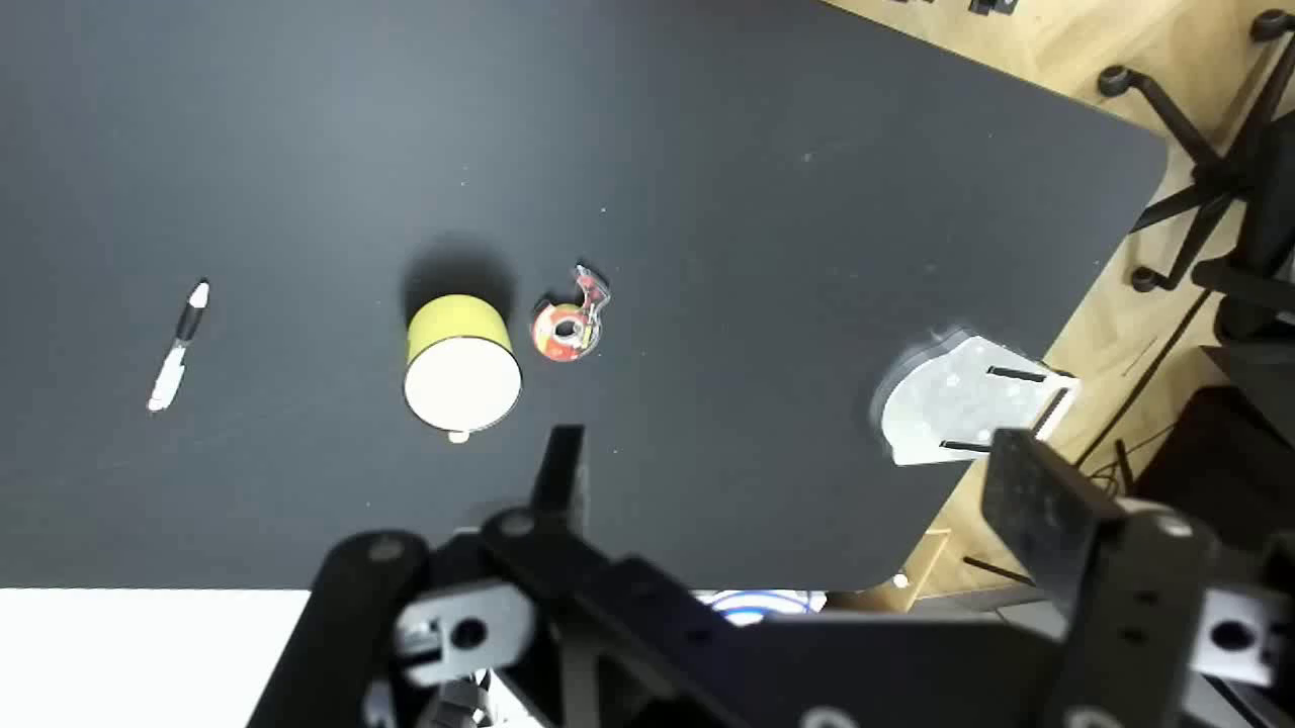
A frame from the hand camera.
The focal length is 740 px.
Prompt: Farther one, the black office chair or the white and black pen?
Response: Looks like the black office chair.

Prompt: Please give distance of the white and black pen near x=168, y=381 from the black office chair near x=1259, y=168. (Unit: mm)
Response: That's roughly 1861 millimeters.

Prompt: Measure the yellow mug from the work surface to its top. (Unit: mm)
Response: Its top is 89 millimeters up.

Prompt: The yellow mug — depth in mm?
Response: I'd say 604 millimeters.

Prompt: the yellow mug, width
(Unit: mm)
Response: 90 millimeters, roughly.

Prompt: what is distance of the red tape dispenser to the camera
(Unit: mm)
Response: Roughly 696 millimeters from the viewpoint.

